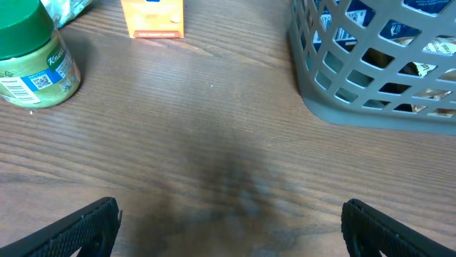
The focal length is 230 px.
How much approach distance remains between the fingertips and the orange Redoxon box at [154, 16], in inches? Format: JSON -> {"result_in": 9.0}
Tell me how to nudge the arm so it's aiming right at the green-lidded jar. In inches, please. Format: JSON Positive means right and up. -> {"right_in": -6.2, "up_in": 1.1}
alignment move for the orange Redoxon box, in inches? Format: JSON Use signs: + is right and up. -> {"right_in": -3.5, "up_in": 2.8}
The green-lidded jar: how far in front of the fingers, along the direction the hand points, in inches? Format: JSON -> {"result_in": 4.7}
